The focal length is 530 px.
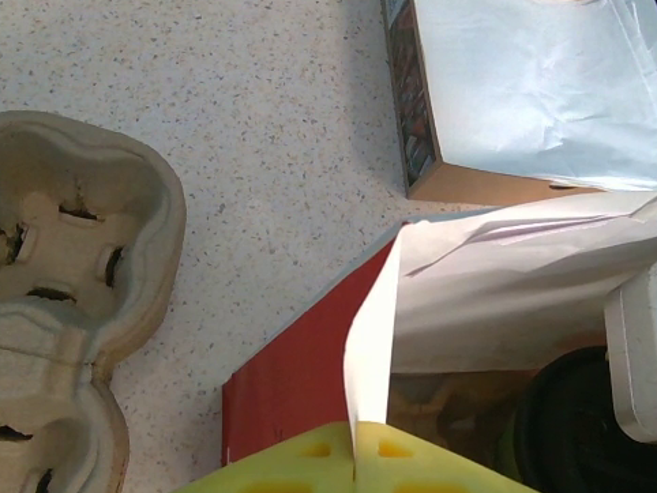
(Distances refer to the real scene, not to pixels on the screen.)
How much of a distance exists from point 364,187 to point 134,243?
0.20m

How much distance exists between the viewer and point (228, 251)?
1.149 ft

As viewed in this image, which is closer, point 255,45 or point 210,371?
point 210,371

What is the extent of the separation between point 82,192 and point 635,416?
25.6cm

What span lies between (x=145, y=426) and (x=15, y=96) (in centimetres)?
22.6

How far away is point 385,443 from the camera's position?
0.263 ft

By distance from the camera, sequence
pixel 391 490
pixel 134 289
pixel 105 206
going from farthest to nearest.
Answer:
pixel 105 206 → pixel 134 289 → pixel 391 490

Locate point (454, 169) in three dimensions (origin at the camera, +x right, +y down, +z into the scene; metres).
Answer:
(0.085, -0.052, 0.357)

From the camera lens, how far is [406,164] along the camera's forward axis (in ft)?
1.32

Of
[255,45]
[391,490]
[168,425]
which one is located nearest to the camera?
[391,490]

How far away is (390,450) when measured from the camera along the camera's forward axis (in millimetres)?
79

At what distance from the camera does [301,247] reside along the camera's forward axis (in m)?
0.37

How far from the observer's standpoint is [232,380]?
0.940 ft

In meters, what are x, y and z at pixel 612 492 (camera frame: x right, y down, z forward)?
(0.112, 0.097, 0.202)

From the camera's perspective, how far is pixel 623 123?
422 millimetres

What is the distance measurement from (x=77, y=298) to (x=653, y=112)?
444mm

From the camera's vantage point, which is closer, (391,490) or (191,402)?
(391,490)

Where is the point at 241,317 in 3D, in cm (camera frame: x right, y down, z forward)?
(-5.5, 4.5, 33.8)

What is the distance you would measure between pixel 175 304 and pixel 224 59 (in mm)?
191

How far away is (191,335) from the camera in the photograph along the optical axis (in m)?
0.33

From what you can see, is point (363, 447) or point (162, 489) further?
point (162, 489)

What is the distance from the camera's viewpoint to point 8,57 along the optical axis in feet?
1.16

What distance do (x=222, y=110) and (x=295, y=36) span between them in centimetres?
9.6
